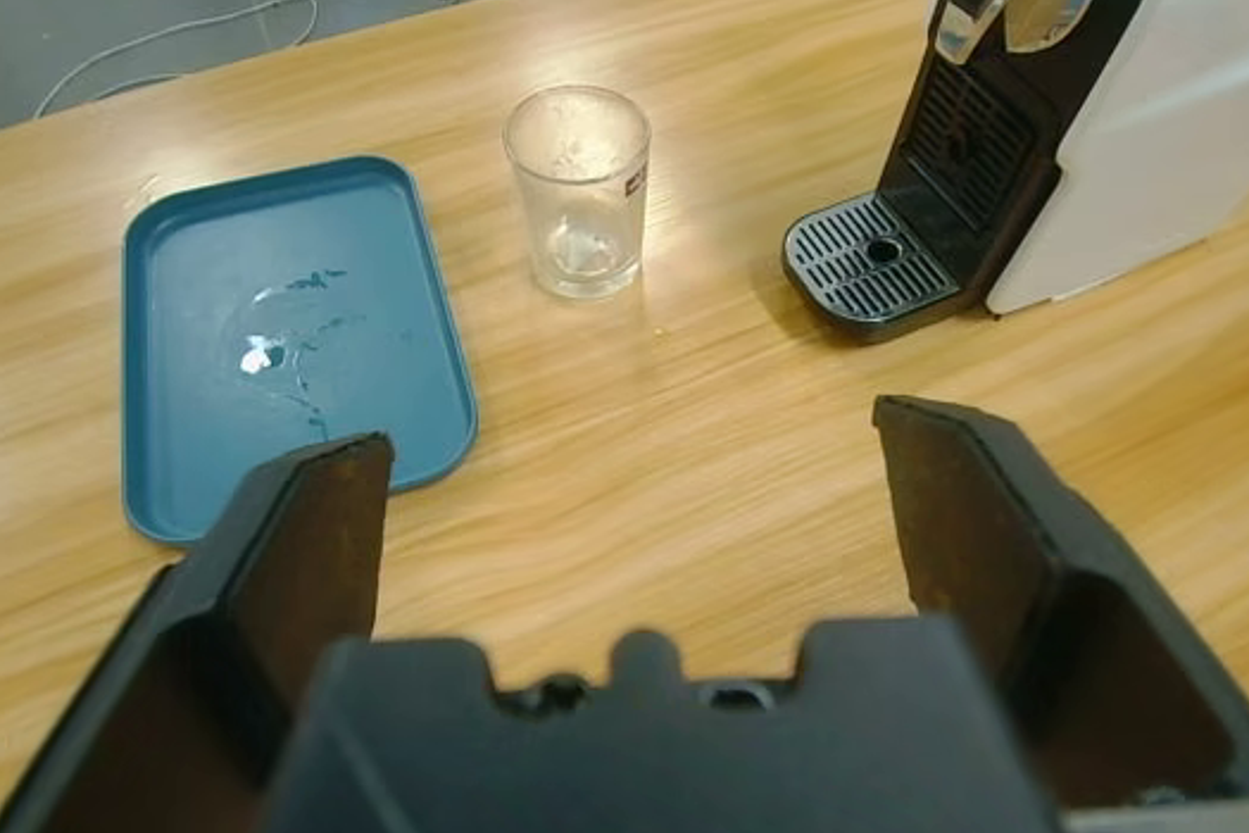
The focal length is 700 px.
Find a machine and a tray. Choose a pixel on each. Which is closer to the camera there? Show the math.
Machine: pixel (1090, 65), depth ~ 26.4 cm
Tray: pixel (293, 336), depth ~ 39.0 cm
Compare the depths: 26.4 < 39.0
Closer: machine
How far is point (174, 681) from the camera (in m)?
0.073
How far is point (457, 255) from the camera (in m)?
0.419
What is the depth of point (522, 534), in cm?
34.1
